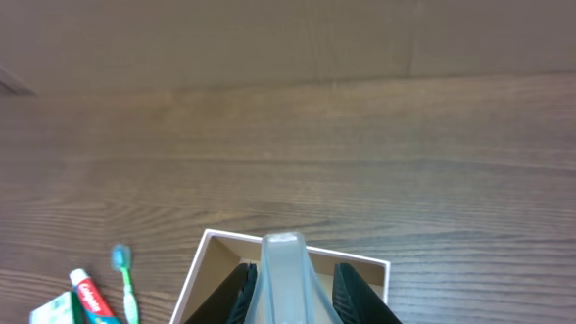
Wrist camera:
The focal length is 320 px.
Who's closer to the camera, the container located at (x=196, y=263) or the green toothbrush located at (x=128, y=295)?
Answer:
The container, by the look of it.
